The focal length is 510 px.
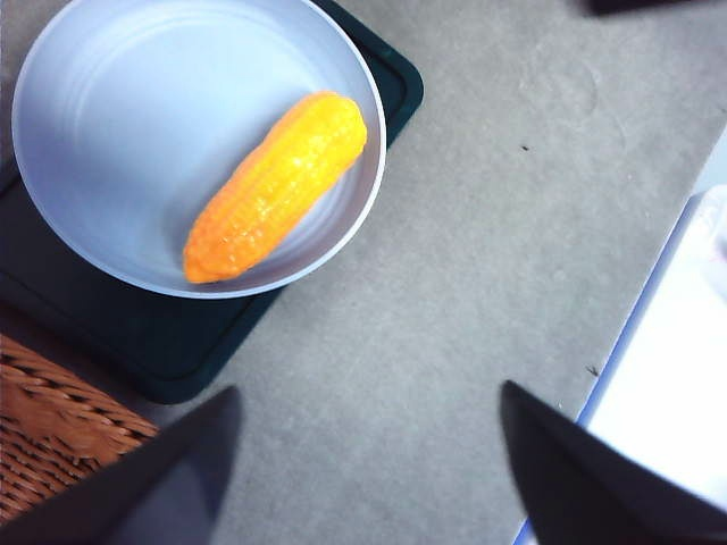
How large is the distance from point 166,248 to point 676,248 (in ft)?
1.159

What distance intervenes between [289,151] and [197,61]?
10.3 centimetres

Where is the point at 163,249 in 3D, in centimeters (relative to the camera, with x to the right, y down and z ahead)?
(-11.7, -1.3, 29.1)

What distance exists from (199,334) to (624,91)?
357 millimetres

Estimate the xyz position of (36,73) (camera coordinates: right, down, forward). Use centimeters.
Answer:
(-17.9, -10.7, 27.6)

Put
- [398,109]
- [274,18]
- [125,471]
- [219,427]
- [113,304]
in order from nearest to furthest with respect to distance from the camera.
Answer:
1. [125,471]
2. [219,427]
3. [113,304]
4. [274,18]
5. [398,109]

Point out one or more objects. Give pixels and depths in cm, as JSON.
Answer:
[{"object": "plate", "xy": [138, 136], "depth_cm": 30.7}, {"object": "white sheet", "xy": [682, 376], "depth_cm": 36.6}, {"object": "corn", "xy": [275, 185], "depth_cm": 27.1}]

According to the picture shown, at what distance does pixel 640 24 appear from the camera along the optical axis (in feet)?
1.362

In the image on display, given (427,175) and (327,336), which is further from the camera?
(427,175)

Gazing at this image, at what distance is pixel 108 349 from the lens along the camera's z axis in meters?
0.282

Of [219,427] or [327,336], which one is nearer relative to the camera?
[219,427]

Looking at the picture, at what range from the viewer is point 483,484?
323 mm

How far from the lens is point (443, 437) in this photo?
1.058ft

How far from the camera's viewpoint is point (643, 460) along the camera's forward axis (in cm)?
34.8

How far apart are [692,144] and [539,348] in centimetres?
21.3

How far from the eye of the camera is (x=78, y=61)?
296mm

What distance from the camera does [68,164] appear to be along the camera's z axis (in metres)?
0.284

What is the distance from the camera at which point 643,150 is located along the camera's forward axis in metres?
0.395
